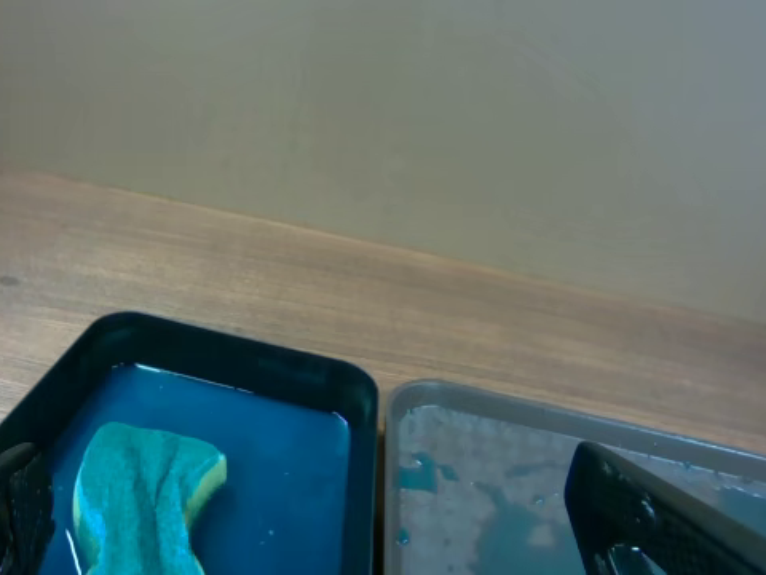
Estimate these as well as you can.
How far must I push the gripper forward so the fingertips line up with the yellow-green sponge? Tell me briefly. I'd say 0.115 meters.
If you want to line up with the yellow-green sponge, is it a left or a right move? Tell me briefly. I'm going with left.
